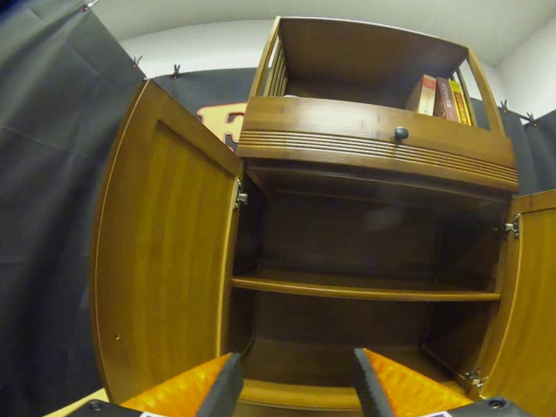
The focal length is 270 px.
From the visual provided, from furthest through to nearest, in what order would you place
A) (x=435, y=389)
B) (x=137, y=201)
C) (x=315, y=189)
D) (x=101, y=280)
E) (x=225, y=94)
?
(x=225, y=94) → (x=315, y=189) → (x=137, y=201) → (x=101, y=280) → (x=435, y=389)

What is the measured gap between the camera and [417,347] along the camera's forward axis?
0.69m

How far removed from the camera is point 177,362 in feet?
0.96

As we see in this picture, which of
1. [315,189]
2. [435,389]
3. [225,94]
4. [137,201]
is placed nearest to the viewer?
[435,389]

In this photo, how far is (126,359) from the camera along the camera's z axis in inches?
7.73

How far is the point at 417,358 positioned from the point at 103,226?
0.87 meters

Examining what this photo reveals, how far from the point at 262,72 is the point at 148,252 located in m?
0.55

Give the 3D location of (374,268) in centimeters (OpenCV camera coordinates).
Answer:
(29.3, 20.3, 75.4)

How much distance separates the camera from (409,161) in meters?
0.45

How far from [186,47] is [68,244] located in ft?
4.78

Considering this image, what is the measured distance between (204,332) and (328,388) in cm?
34.8

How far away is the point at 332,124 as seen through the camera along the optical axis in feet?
1.57

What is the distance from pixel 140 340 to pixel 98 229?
5.69 inches

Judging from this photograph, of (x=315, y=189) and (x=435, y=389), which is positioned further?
(x=315, y=189)

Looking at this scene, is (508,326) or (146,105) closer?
(146,105)

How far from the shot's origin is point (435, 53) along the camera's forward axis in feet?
2.04

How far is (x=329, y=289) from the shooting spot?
42.6 cm

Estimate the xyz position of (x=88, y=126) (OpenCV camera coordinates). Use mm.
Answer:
(-731, -380, 799)

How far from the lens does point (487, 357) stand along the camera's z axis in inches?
13.80

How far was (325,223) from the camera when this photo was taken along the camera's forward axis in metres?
0.79

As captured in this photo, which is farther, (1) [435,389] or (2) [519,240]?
(2) [519,240]

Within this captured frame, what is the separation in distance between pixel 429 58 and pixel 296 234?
815 millimetres

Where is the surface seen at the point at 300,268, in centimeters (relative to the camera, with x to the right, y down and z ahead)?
(6.5, 20.1, 77.1)
